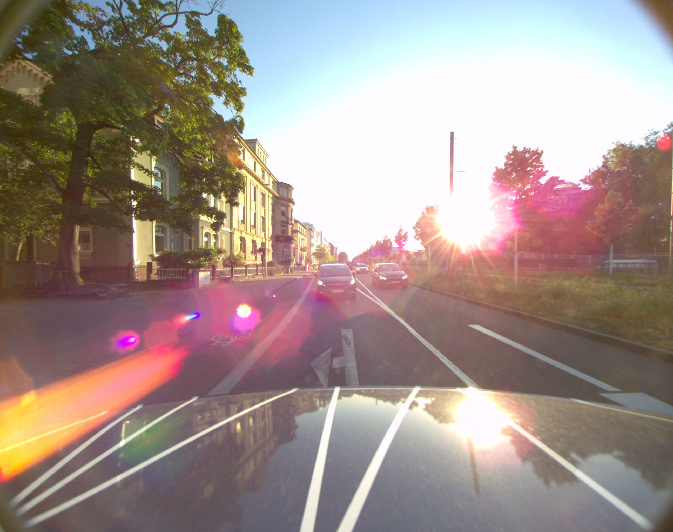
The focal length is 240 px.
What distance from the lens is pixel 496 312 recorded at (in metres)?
7.12

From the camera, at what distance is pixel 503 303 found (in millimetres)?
8347

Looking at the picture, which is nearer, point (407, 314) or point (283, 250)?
point (407, 314)

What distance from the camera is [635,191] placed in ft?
126

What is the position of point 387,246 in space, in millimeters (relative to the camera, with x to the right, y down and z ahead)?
(7976, -3615, 38202)

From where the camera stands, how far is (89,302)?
8.89 m

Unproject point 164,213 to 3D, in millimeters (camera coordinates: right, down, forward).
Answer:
(-7792, -2480, 10613)

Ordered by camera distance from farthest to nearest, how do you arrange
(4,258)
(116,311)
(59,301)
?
(4,258), (59,301), (116,311)

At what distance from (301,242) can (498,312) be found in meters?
59.7

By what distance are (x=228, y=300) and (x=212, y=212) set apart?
4.91m

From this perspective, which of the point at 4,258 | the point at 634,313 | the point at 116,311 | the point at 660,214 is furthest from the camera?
the point at 660,214

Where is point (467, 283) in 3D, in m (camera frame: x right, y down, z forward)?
(7.51, 0.86, 13.71)

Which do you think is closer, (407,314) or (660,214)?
(407,314)

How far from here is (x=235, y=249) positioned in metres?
26.9

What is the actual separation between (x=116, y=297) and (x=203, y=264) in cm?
753

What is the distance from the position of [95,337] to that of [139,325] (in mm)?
1104

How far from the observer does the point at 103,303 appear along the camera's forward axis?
29.1 ft

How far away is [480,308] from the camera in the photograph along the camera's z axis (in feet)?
25.9

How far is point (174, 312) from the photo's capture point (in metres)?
8.18

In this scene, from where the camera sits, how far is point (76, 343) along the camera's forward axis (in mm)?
4872

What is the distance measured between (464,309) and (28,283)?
54.4 ft

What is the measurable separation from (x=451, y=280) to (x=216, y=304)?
13.0m

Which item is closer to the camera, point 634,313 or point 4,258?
point 634,313
